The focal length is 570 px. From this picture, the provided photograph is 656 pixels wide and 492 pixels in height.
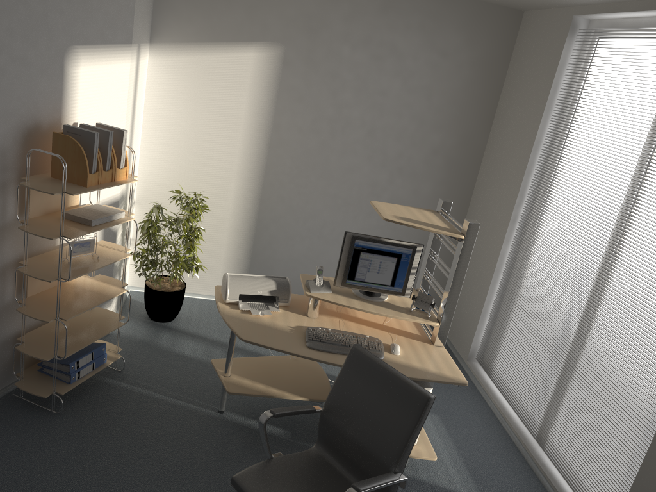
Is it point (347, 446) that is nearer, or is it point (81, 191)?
point (347, 446)

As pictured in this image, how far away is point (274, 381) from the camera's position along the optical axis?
12.1ft

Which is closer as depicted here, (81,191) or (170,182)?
(81,191)

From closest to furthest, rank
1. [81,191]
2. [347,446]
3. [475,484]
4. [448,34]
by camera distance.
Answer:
[347,446], [81,191], [475,484], [448,34]

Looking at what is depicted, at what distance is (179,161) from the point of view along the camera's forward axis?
15.8ft

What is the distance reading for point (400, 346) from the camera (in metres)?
3.51

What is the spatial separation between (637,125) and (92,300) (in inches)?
137

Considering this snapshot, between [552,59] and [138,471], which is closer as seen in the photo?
[138,471]

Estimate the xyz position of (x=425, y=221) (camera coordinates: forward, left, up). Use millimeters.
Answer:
(3534, -604, 153)

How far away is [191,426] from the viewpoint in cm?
355

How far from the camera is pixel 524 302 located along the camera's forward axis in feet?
14.3

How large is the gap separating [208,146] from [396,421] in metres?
3.13

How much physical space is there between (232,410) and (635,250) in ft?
8.83

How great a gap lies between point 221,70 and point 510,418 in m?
3.54

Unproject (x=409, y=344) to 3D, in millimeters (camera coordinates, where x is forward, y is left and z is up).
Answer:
(3561, -512, -616)

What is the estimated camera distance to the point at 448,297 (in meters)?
3.51

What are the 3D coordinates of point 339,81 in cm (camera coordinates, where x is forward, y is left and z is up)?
(480, -9, 139)

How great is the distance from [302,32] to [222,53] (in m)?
0.67

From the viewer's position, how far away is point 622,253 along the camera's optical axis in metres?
3.37

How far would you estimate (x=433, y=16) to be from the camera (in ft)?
15.5

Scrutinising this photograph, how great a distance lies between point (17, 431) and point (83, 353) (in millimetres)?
571

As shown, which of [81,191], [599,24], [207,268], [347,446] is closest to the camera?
[347,446]

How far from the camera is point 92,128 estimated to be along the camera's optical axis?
3.26 m
